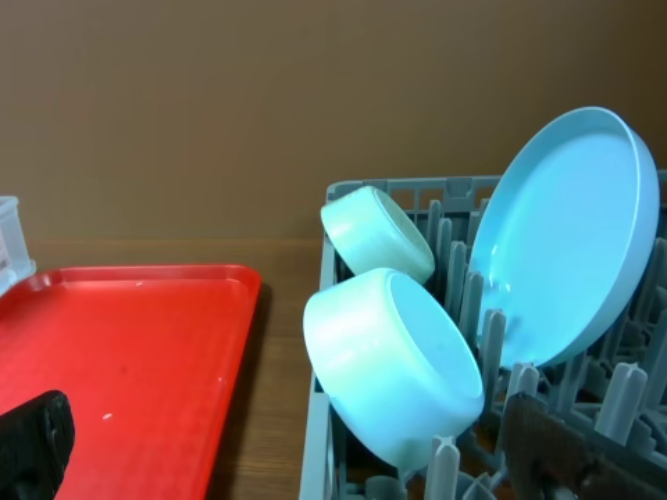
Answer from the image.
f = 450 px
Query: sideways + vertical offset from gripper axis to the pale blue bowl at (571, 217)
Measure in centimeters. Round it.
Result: Right by 20 cm and down by 4 cm
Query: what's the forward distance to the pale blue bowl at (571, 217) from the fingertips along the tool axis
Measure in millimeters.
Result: 227 mm
